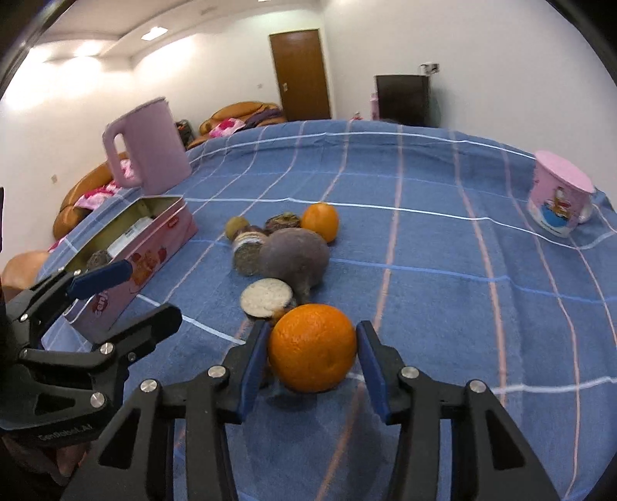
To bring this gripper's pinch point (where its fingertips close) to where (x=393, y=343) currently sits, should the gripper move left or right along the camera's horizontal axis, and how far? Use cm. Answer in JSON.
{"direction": "right", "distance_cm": 5.0}

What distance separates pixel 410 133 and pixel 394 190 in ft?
0.43

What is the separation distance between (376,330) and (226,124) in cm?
372.7

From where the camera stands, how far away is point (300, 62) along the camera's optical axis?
3.02 meters

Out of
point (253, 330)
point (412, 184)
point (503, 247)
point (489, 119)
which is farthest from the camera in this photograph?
point (489, 119)

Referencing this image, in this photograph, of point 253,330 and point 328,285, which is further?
point 328,285

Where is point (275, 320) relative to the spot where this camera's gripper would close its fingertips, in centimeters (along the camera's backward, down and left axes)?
(-0.4, -0.4, 2.1)

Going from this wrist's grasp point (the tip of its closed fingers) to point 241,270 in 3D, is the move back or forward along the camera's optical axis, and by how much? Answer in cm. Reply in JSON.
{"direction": "forward", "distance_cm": 6.4}

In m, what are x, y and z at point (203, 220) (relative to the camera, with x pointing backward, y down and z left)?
(-0.288, -0.060, 0.143)

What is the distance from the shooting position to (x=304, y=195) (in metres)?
0.29

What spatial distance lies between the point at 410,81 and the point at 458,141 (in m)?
1.42

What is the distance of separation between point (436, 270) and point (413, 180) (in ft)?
0.59

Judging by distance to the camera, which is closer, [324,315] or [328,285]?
[324,315]

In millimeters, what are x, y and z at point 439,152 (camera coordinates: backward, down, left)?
(-293, -171, -194)

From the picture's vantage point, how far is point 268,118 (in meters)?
3.02

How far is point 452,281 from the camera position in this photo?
160 millimetres

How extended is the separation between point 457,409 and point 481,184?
13.17 inches

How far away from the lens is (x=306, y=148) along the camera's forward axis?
375mm

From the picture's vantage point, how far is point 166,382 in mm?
129

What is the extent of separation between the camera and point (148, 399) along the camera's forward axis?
54mm

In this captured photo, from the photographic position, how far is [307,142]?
1.230 ft

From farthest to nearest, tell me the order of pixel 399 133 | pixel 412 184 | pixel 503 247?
1. pixel 399 133
2. pixel 412 184
3. pixel 503 247

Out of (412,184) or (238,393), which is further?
(412,184)

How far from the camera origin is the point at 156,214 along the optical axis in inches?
12.53

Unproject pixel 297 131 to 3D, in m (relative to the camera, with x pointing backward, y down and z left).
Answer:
(-0.388, -0.247, 0.025)

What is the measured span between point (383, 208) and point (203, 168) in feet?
1.41

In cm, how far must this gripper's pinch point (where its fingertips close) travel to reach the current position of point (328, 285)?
5.5
